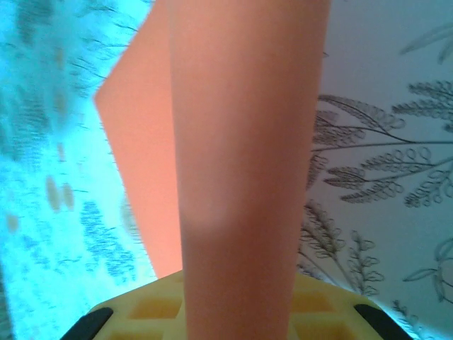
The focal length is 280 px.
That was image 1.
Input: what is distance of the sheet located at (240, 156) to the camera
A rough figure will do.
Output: 4 cm.
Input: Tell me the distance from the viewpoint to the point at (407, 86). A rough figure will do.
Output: 8 cm.
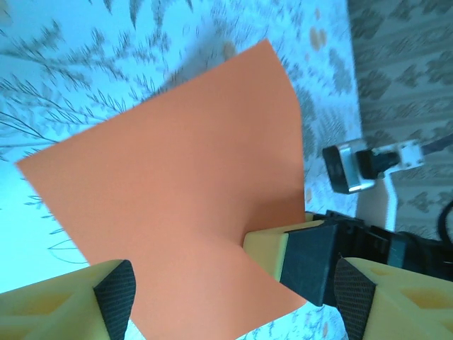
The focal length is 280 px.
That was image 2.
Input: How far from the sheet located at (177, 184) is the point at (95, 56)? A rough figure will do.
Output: 10 cm.
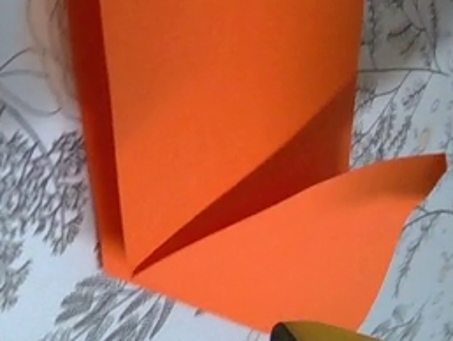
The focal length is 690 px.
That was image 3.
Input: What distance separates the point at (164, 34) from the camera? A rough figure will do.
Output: 13 cm.
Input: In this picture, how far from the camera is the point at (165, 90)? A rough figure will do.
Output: 13 cm.
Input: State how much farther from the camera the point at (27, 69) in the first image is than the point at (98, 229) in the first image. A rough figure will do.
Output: 5 cm.
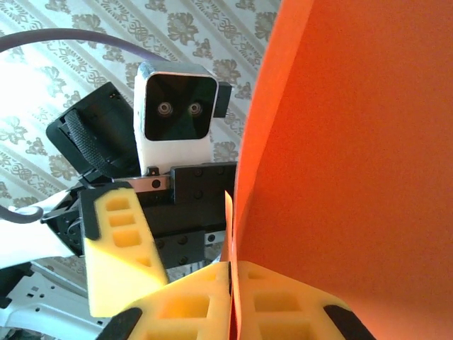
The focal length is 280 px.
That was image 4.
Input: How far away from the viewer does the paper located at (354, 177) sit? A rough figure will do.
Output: 14 cm.
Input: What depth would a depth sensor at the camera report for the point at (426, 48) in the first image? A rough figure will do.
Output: 7 cm.
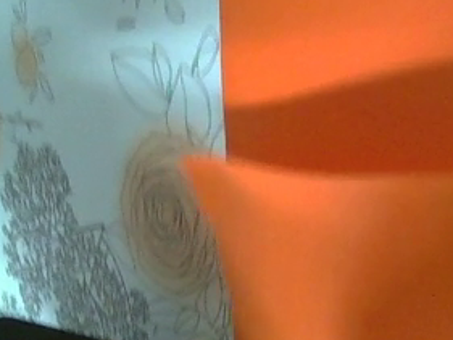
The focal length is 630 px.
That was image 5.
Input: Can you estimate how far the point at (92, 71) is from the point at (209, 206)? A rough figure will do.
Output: 6 cm.
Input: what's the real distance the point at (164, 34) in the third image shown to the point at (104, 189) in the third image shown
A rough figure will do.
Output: 3 cm.
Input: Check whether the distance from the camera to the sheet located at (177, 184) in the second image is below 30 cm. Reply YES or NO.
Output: YES.
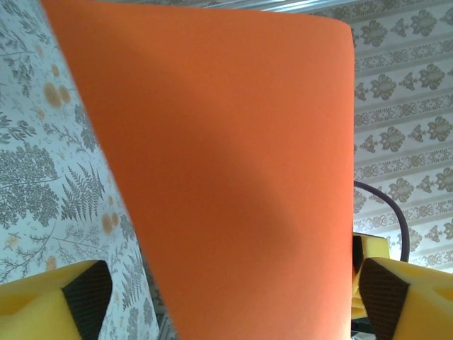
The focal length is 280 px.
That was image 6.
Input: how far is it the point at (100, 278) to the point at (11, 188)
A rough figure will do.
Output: 30 cm.
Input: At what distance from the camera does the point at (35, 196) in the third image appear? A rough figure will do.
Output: 12 cm.
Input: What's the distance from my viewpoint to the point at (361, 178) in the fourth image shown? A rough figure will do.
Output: 14 cm.
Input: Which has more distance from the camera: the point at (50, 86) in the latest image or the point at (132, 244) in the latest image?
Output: The point at (132, 244) in the latest image.
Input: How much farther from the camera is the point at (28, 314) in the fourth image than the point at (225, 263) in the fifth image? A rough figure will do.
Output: 23 cm.
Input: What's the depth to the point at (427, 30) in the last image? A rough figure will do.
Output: 66 cm.
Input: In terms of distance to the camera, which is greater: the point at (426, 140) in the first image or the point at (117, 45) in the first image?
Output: The point at (117, 45) in the first image.
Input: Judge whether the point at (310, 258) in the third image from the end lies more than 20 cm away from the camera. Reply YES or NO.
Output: NO.
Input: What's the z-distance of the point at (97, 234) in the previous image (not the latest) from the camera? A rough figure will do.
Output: 18 cm.
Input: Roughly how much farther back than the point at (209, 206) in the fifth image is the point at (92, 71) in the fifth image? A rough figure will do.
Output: 3 cm.
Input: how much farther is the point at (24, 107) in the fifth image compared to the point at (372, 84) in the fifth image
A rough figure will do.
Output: 9 cm.
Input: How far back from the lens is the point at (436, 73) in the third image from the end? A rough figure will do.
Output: 14 cm.
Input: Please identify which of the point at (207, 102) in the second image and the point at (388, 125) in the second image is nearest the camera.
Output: The point at (207, 102) in the second image.
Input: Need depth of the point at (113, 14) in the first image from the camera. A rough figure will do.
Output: 16 cm.
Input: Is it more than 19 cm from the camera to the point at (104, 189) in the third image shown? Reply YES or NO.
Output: NO.
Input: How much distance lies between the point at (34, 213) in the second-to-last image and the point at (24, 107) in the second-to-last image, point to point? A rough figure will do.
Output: 3 cm.
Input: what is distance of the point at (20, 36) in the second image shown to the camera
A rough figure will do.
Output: 14 cm.
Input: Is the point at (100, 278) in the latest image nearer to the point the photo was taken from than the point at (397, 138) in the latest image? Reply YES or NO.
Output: YES.
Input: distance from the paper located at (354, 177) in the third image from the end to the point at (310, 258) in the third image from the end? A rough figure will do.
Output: 5 cm.
